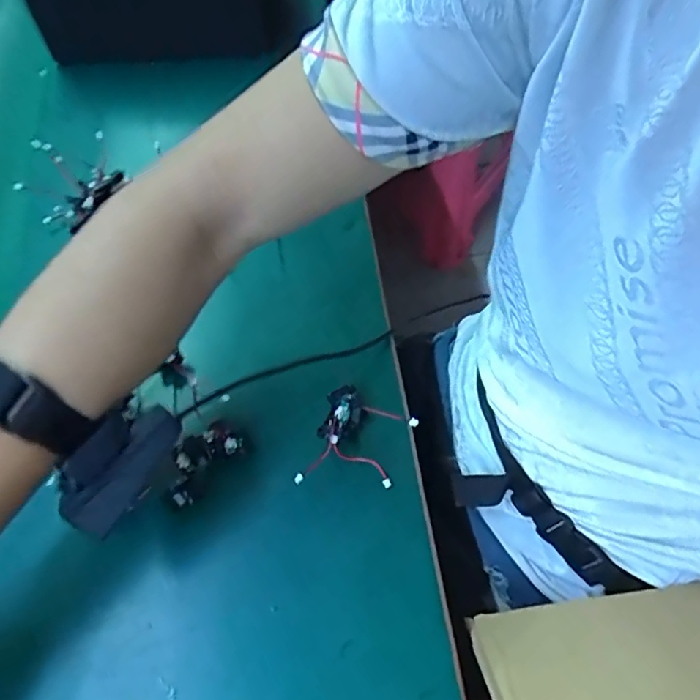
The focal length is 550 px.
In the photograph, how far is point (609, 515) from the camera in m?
0.38

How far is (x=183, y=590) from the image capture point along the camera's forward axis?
12.92 inches

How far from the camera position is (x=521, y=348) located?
1.236 ft

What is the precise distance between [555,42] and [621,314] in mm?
130

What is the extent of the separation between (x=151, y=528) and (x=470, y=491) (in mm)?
230

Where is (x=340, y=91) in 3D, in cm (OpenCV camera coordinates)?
(-0.4, -11.7, 25.1)

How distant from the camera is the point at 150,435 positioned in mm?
282

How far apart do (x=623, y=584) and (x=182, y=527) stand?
1.044 feet

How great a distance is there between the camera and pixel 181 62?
68.9 cm

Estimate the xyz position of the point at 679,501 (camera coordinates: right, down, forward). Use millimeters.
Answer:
(205, 95, 344)

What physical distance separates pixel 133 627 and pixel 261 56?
0.77 m

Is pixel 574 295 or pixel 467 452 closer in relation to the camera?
pixel 574 295

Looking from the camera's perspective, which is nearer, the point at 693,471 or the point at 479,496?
the point at 693,471

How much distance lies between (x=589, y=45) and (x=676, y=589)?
33.9 cm

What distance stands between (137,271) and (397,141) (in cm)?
14.7

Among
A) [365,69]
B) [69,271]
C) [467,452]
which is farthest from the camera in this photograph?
[467,452]

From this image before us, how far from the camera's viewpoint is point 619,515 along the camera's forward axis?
37.6 centimetres

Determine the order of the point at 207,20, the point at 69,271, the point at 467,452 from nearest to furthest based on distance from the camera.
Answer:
1. the point at 69,271
2. the point at 467,452
3. the point at 207,20

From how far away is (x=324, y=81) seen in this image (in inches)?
9.99

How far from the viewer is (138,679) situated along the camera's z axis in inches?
12.15

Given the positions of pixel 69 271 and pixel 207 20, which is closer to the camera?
pixel 69 271

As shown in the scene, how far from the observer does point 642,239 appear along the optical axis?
0.24 m

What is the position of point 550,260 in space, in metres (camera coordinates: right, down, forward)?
(0.109, -0.048, 0.298)
